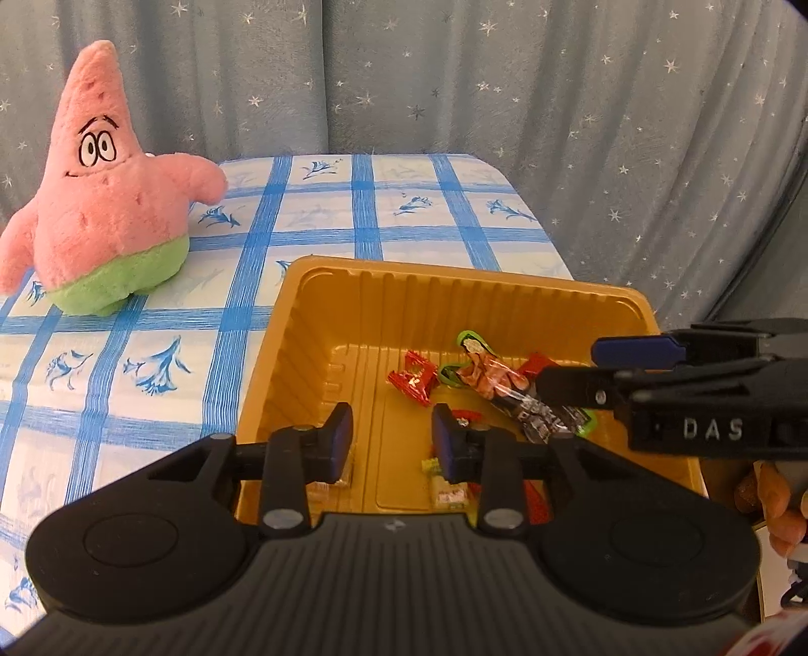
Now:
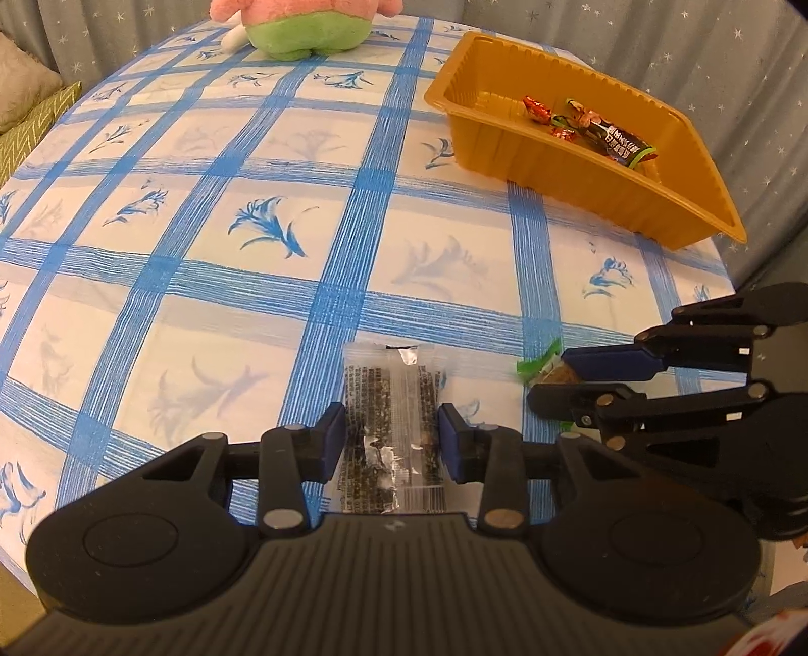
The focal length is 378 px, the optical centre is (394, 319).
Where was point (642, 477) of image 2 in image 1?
on the gripper
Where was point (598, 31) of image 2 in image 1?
[502, 112]
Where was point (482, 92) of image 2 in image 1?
[333, 347]
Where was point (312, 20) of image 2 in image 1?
[99, 279]
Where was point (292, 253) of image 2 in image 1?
out of view
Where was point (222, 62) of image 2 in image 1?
[46, 318]
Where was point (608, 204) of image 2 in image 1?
hidden
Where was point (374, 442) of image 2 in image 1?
out of view
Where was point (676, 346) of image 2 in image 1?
moved
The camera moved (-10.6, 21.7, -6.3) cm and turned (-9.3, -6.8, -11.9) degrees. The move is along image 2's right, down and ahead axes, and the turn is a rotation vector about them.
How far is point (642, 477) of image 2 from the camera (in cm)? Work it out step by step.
Match in image 1: it moves with the camera, so can't triangulate
Estimated depth ≈ 6.4 cm
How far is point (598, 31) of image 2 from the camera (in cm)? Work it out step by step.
Match in image 1: (502, 112)
Lens distortion: too large to triangulate
Estimated depth ≈ 51.2 cm
